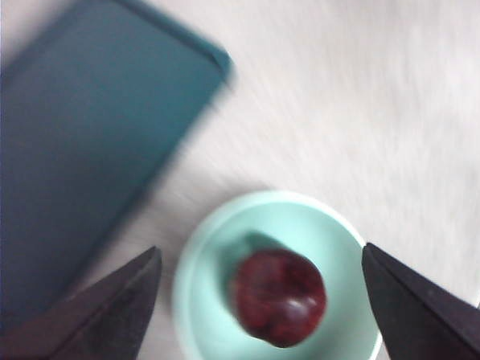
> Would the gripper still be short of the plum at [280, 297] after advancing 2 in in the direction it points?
Yes
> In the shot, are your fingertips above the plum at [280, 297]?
Yes.
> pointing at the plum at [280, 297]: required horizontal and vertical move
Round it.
Correction is 0 in right and 3 in down.
